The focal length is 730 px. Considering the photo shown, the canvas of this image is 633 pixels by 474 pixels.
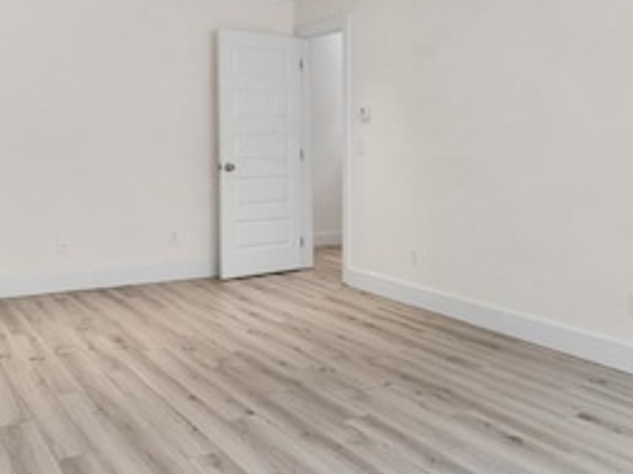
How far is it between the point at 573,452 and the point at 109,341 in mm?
2786

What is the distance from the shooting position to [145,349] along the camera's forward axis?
4389mm

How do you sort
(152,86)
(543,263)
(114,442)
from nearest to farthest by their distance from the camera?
(114,442), (543,263), (152,86)

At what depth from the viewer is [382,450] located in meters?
2.93

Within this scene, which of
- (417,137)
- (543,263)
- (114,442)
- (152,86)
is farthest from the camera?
(152,86)

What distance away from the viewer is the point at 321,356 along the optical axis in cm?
413

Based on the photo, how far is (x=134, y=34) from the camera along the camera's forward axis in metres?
5.91

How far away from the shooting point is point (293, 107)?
6401 mm

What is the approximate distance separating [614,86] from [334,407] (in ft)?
6.87

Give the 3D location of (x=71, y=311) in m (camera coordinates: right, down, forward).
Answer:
(-1.59, 0.46, 5.35)

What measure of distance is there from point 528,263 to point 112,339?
97.2 inches

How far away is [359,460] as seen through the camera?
2.86m

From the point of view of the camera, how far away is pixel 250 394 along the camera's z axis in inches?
142

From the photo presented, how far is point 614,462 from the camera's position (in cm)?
270

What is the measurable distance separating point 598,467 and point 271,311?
287 cm

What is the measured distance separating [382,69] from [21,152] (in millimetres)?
2691

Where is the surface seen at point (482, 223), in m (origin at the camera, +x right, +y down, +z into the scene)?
(1.07, -0.09, 4.55)

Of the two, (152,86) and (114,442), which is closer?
(114,442)

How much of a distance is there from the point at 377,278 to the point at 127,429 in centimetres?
268

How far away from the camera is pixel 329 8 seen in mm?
5922

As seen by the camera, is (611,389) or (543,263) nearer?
(611,389)

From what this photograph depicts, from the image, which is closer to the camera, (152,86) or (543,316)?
(543,316)

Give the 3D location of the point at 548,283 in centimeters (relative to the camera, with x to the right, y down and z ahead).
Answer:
(134, 26, 409)
